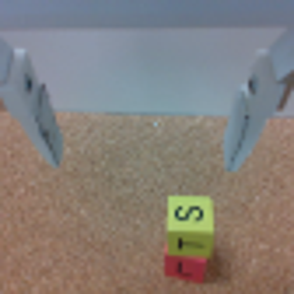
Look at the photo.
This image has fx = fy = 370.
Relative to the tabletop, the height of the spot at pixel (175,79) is 1.7 cm.
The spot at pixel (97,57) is 1.7 cm above the tabletop.
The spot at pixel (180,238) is 5.8 cm above the tabletop.
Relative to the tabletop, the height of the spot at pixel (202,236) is 6.2 cm.
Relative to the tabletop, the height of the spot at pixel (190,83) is 1.7 cm.
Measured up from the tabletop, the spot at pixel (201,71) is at 1.8 cm.
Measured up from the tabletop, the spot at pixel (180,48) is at 2.1 cm.
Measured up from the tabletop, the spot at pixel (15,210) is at 0.0 cm.
